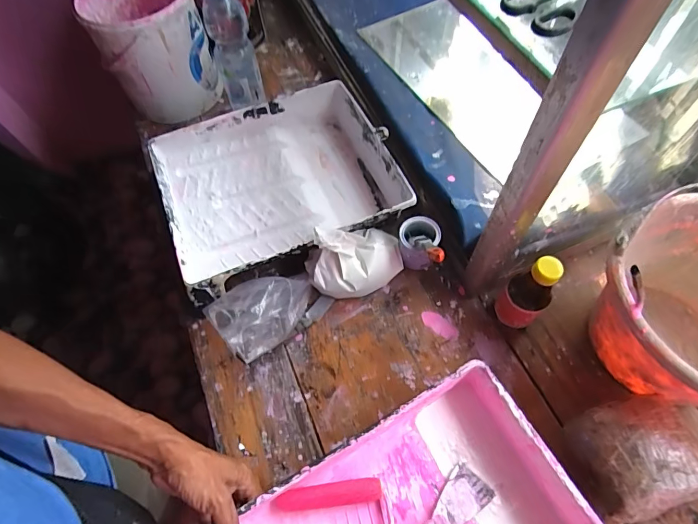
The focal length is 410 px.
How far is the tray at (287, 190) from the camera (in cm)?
66.1
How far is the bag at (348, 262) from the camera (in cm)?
57.6
